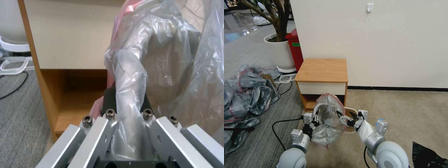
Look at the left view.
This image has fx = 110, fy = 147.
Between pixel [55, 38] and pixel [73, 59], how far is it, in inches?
2.3 inches
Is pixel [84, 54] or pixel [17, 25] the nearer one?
pixel [84, 54]
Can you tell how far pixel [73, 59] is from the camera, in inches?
12.6 inches
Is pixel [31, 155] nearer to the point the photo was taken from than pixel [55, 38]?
no
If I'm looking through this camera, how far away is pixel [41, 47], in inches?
11.5 inches
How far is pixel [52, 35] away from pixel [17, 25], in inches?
28.4 inches
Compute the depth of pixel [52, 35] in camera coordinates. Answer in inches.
11.2 inches
